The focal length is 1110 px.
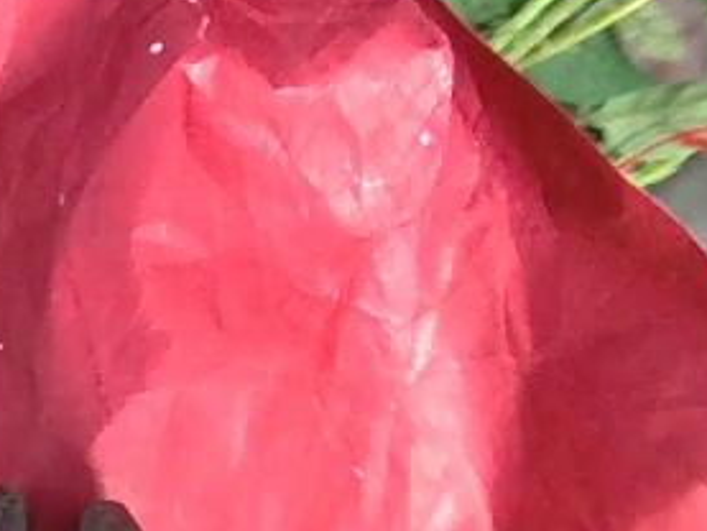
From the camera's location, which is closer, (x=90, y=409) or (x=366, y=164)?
(x=90, y=409)

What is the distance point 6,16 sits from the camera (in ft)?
0.493

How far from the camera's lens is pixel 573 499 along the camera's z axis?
0.189 meters

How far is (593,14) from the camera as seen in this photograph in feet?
0.939

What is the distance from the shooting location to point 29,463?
0.139 meters

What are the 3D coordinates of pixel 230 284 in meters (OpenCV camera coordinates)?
(-0.018, 0.003, 0.158)

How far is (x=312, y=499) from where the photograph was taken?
16.5 cm

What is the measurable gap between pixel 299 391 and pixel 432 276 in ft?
0.097

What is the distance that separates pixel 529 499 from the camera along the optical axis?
189 millimetres

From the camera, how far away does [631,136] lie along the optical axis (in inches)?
12.15

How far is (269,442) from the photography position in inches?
6.33

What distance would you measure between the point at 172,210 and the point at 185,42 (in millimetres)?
24

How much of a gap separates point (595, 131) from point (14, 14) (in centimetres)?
18.9

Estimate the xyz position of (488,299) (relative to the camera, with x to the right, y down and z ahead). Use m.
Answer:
(0.020, 0.006, 0.188)

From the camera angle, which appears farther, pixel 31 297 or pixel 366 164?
pixel 366 164

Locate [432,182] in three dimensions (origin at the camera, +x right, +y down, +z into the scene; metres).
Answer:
(0.011, -0.012, 0.176)

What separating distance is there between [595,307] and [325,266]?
4.9 cm

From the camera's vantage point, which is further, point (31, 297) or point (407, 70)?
point (407, 70)

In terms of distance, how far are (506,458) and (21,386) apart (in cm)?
8.3

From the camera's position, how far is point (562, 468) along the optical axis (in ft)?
0.626

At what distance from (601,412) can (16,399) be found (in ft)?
0.319
